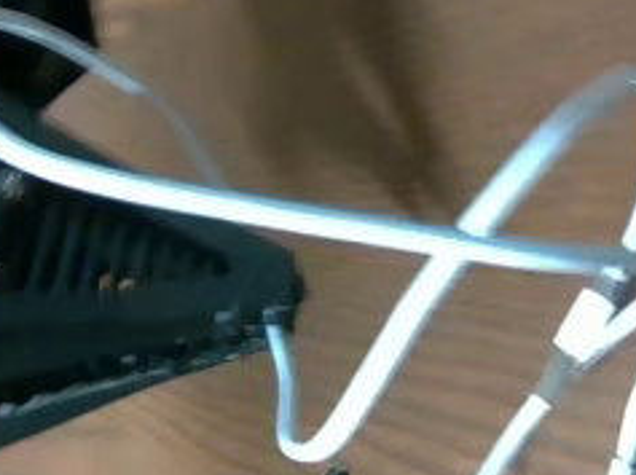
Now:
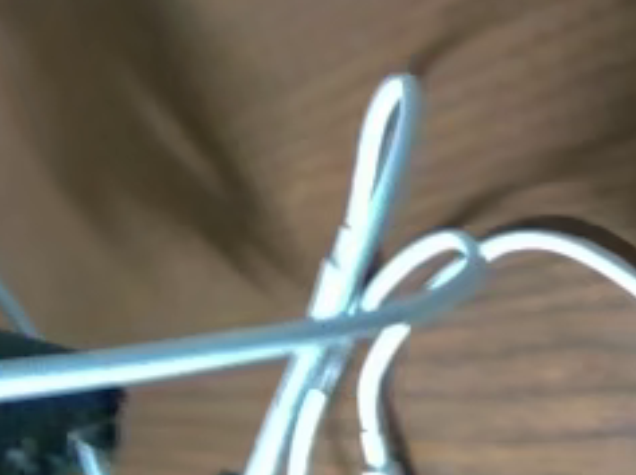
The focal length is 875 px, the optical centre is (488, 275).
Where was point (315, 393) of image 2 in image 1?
[540, 406]
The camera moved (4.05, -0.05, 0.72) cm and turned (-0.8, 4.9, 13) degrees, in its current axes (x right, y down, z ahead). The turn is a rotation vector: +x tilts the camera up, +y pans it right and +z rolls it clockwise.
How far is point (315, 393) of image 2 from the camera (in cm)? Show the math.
Match in image 1: (540, 406)
Lens distortion: small
With the camera's turn undone = (540, 406) rotated by (0.8, -4.9, -13) degrees = (492, 387)
Shift in x = 492 - 315 = 177 px
Pixels from centre = 492 - 488 = 4 px
Depth = (focal length * move right - pixels from centre * move ahead) / shift = (875 * 4.05 - 4 * 0.72) / 177 = (3543.75 - 2.88) / 177 = 3540.87 / 177 = 20.0 cm
